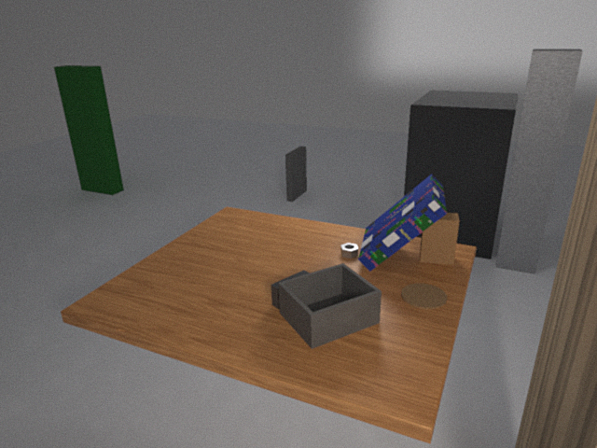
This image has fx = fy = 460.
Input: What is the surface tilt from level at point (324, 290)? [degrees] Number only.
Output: 90
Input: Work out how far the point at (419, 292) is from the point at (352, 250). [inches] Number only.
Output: 8
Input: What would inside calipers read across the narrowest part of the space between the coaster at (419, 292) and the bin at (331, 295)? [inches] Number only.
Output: 3
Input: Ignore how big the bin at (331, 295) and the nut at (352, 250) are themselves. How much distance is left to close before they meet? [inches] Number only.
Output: 6
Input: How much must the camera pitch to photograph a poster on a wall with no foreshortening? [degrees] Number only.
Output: 24
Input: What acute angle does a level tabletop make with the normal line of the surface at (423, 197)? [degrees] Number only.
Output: 45
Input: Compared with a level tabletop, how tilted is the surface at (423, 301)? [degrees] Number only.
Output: 0
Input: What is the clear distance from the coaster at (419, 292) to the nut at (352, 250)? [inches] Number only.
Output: 7
